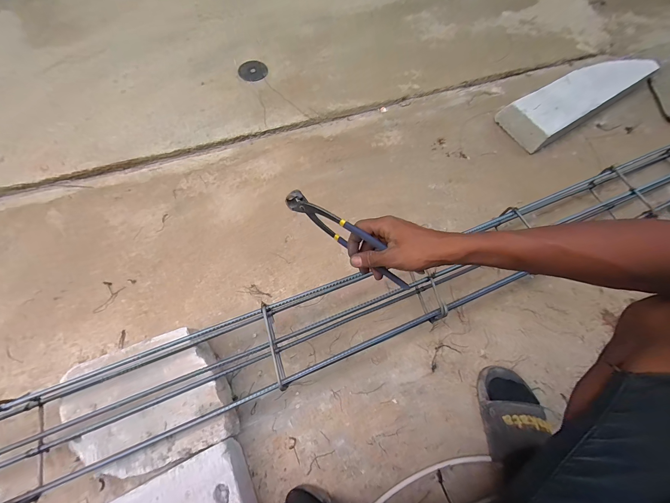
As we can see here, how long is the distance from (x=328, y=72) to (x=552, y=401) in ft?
3.486

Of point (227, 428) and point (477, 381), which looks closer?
point (227, 428)

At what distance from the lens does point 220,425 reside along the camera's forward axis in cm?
46.9

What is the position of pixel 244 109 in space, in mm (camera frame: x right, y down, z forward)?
(-269, -419, 847)

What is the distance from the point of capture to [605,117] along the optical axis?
3.095 ft

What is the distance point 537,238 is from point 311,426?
1.625 feet

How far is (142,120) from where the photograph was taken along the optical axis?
82.9 centimetres

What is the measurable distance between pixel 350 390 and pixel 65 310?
626mm

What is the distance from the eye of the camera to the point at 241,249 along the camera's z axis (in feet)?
2.232

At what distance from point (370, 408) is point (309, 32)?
1172 mm

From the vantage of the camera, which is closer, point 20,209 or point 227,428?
point 227,428

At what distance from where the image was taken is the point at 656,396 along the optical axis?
268mm

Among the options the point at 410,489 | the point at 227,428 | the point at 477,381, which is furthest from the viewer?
the point at 477,381

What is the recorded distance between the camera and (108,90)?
2.876 feet

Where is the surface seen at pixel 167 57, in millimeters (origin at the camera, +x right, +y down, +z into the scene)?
(-585, -675, 998)

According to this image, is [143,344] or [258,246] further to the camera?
[258,246]

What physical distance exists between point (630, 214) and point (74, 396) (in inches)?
46.27

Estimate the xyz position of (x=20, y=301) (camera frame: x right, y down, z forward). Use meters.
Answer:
(-0.675, 0.107, 0.615)

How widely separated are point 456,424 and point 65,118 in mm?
1266

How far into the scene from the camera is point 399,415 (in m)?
0.557

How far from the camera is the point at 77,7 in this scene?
3.473 feet

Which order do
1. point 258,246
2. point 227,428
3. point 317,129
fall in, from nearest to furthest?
point 227,428 < point 258,246 < point 317,129

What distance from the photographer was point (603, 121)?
0.929 meters
